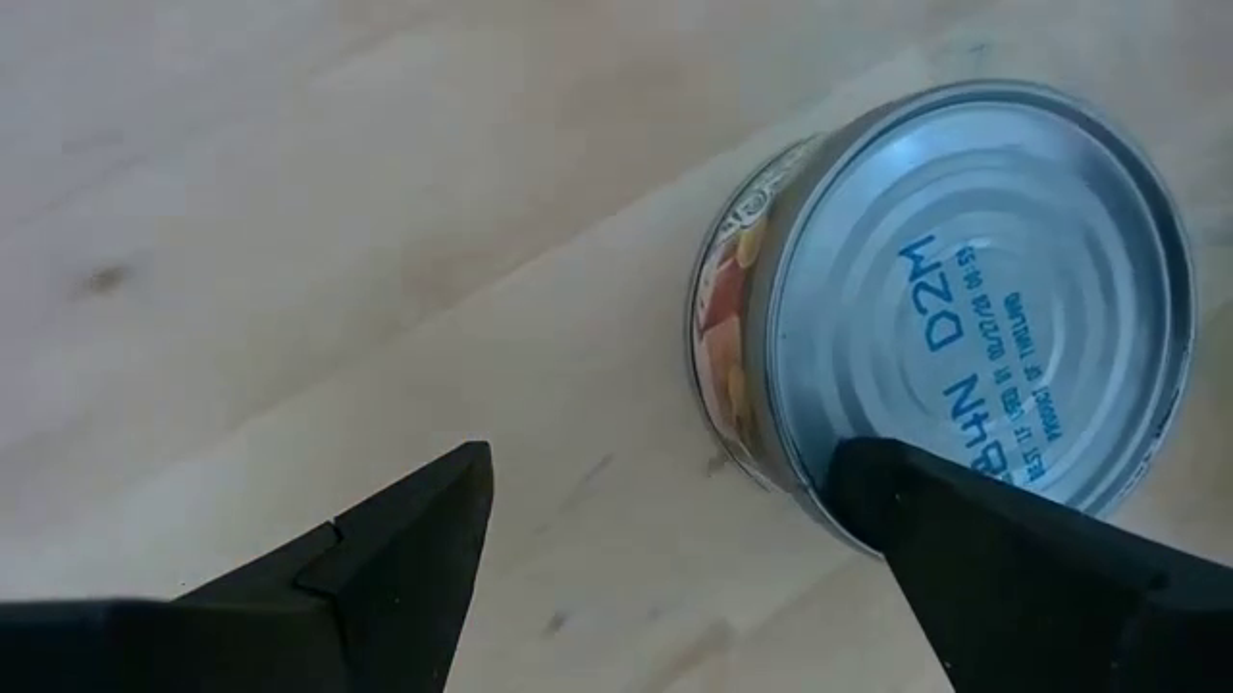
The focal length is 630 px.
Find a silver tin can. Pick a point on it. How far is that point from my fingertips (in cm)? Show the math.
Where the fingertips would meet: pixel (679, 462), depth ≈ 11.0 cm
Silver tin can: pixel (964, 289), depth ≈ 11.2 cm
Forward = object depth − fingertip depth = 11.2 − 11.0 = 0.2 cm
Right of the fingertips ≈ 5.2 cm
Down from the fingertips ≈ -3.1 cm
Total distance = √(forward² + right² + down²) = √(0.2² + 5.2² + (-3.1)²) = 6.1 cm
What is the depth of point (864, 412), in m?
0.11
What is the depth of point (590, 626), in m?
0.12
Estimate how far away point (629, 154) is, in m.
0.10
